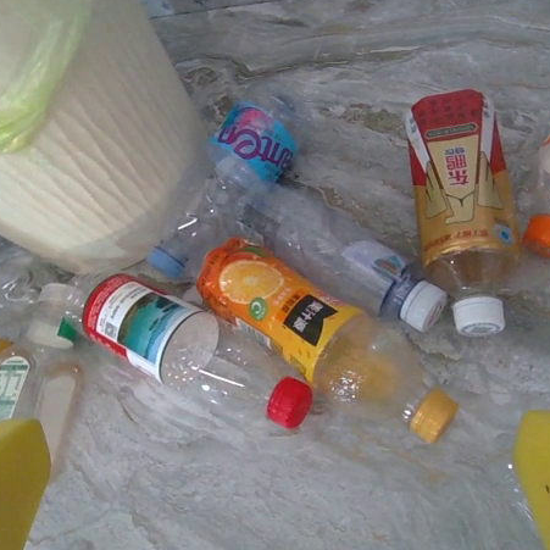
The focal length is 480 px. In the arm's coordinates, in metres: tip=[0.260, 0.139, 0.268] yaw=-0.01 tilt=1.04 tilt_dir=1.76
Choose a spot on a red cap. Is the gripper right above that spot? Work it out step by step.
Red cap: pixel (289, 403)
Where the gripper would land: (408, 516)
Error right in the image: about -0.061 m
Error up in the image: about 0.065 m
Image right, in the arm's axes = (cos(yaw), sin(yaw)) = (cos(-0.01), sin(-0.01)) = (1.000, -0.010)
Image up, in the arm's axes = (-sin(yaw), cos(yaw)) = (0.010, 1.000)
Move = error right * image right + error up * image up = -0.061 * (1.000, -0.010) + 0.065 * (0.010, 1.000) = (-0.060, 0.066) m
Target = tip + move = (0.260, 0.139) + (-0.060, 0.066) = (0.200, 0.205) m
Length of the move = sqrt((-0.060)^2 + 0.066^2) = 0.089 m
Lined up (within 0.02 m)? 0.089 >= 0.02, so no
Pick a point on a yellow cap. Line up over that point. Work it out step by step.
Yellow cap: pixel (434, 415)
Where the gripper would land: (408, 516)
Error right in the image: about 0.028 m
Error up in the image: about 0.049 m
Image right, in the arm's axes = (cos(yaw), sin(yaw)) = (cos(-0.01), sin(-0.01)) = (1.000, -0.010)
Image up, in the arm's axes = (-sin(yaw), cos(yaw)) = (0.010, 1.000)
Move = error right * image right + error up * image up = 0.028 * (1.000, -0.010) + 0.049 * (0.010, 1.000) = (0.028, 0.049) m
Target = tip + move = (0.260, 0.139) + (0.028, 0.049) = (0.288, 0.188) m
Length of the move = sqrt(0.028^2 + 0.049^2) = 0.056 m
Already lined up (within 0.02 m)? 0.056 >= 0.02, so no
